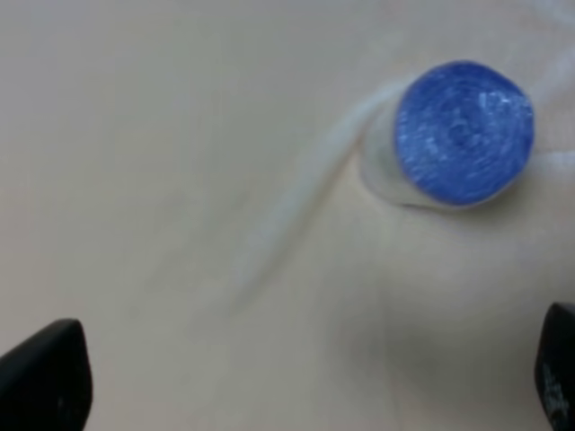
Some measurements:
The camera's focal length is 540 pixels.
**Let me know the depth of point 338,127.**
13.1 inches

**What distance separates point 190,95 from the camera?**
12.8 inches

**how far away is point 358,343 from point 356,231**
2.7 inches

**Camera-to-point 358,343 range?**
13.3 inches

